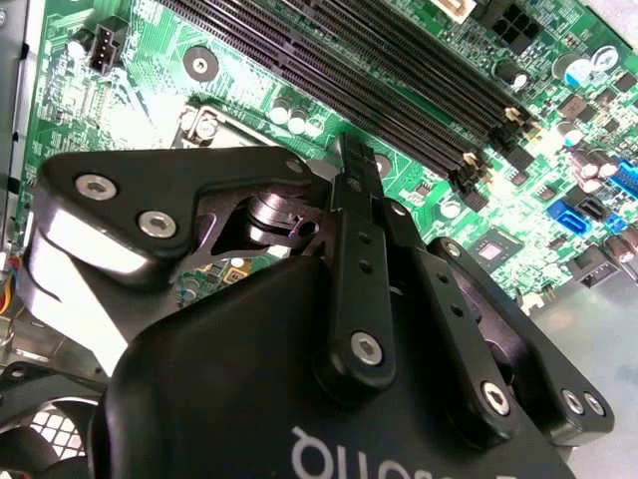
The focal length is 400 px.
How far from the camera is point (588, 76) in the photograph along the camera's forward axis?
13.3 centimetres

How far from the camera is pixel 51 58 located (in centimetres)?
13.6

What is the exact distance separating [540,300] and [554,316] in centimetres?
1.7

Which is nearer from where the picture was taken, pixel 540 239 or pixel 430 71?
pixel 430 71

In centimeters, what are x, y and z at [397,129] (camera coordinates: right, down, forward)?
(2.9, -3.9, 14.3)

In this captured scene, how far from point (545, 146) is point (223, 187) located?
0.11 m

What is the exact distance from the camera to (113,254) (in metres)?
0.07

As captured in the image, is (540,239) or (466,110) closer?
(466,110)

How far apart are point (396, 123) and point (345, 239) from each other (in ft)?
0.21

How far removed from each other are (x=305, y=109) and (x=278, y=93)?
11mm

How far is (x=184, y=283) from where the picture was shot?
20.4cm

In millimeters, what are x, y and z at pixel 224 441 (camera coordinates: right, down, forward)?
(-13, 28, 54)

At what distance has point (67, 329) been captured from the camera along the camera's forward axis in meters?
0.08

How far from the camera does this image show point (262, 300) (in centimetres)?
7.8

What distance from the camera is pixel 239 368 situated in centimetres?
6.4

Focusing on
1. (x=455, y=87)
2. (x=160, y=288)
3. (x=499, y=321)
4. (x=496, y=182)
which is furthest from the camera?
(x=496, y=182)

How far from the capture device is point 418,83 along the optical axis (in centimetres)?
13.2

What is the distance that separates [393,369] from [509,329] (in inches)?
2.18

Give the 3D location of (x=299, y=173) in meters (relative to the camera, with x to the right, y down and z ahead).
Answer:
(-0.005, -0.020, 0.121)

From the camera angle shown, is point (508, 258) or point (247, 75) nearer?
point (247, 75)

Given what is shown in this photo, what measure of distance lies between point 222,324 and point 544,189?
0.490 ft

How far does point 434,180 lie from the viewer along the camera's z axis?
163mm

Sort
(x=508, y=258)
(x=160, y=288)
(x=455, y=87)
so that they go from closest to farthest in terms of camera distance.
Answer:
1. (x=160, y=288)
2. (x=455, y=87)
3. (x=508, y=258)
